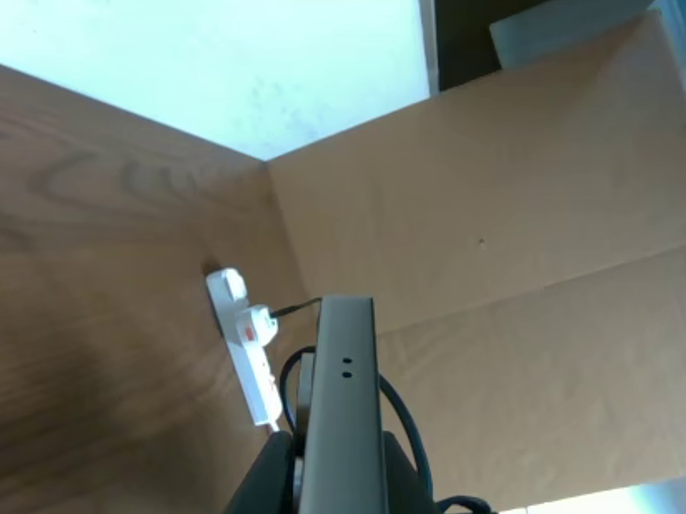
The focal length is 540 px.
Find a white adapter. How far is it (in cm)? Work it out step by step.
Position in the image: (248, 325)
Edges: (228, 269), (280, 413)
Apparent size = √((280 - 228)² + (413 - 269)²) = 153 px
Physical size ≈ 20.5 cm
Depth = focal length · physical size / apparent size = 540 · 20.5 / 153 = 72.4 cm
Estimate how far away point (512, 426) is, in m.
1.04
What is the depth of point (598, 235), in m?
0.97
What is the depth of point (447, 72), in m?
1.01
